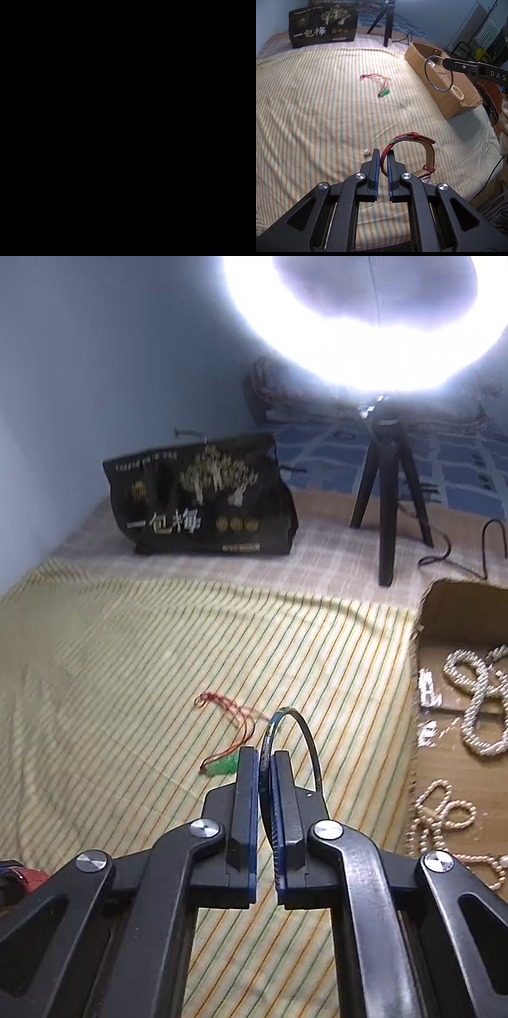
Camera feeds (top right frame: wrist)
How far off is the point at (337,134) from the red watch at pixel (413,149)?
a: 14 cm
b: 8 cm
-> a
Distance of the small white bead at pixel (366,151) from the lens?
a: 29 cm
b: 46 cm
c: 19 cm
-> c
the depth at the green pendant at pixel (384,92)?
a: 44 cm
b: 25 cm
c: 9 cm
d: 15 cm
-> b
How far is the cardboard box at pixel (455,108) from me, looking through this camera?
a: 23 cm
b: 46 cm
-> a
How far apart, point to point, are the green pendant at pixel (384,92) and the small white bead at pixel (366,151)?
a: 6 cm
b: 3 cm
c: 13 cm
-> c
What's the distance from my viewpoint to the red watch at pixel (413,149)?
a: 21 cm
b: 11 cm
-> a
Between the point at (477,170) and the point at (399,159), which is further from where the shot was taken?
a: the point at (477,170)
b: the point at (399,159)
-> a
